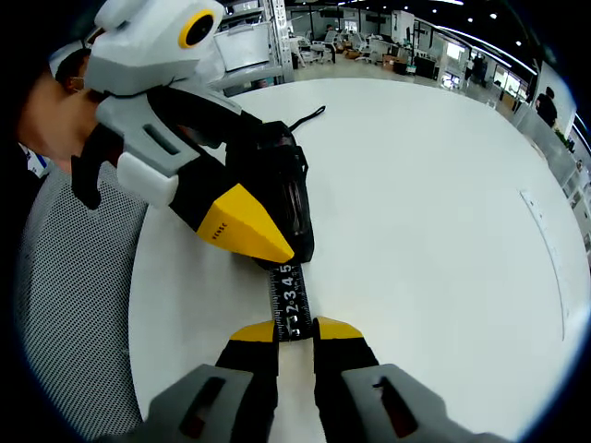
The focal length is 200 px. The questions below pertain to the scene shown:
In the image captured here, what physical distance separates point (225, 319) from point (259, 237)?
84 millimetres

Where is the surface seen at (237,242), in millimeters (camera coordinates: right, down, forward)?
(-30, 7, 90)

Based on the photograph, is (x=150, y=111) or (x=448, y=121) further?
(x=448, y=121)

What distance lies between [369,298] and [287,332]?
2.49 inches

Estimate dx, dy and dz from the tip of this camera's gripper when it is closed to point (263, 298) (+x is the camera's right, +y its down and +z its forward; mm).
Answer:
(-30, -10, 11)

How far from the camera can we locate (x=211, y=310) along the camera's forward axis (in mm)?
133

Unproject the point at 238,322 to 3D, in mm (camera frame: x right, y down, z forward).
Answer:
(-45, 70, 127)

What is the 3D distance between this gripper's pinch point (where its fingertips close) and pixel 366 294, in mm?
46

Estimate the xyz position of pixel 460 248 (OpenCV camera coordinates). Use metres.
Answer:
(0.150, 0.019, 0.136)

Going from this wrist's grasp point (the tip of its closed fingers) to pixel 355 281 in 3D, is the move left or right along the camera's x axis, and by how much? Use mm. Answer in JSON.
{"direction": "right", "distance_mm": 38}

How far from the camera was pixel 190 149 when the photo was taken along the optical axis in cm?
7.9

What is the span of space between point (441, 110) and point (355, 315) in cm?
45.7

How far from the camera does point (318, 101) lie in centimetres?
29.8

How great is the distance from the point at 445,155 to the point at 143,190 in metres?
0.318

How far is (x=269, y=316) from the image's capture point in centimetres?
12.9

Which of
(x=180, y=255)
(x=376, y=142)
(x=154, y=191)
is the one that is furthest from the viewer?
(x=376, y=142)

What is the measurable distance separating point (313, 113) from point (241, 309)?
27.4 centimetres

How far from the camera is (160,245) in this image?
0.171 metres

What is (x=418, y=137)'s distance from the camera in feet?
0.733

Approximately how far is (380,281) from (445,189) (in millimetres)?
138

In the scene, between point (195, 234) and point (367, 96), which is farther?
point (367, 96)

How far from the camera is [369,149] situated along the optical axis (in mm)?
212

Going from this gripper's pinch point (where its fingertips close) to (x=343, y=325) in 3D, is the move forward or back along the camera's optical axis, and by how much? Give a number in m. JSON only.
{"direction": "back", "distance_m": 0.034}

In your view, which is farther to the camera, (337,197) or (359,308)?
(337,197)

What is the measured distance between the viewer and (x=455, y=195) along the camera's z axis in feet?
0.547

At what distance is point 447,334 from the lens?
4.00 inches

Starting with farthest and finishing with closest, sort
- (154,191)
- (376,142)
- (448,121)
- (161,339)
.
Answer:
(448,121)
(376,142)
(161,339)
(154,191)
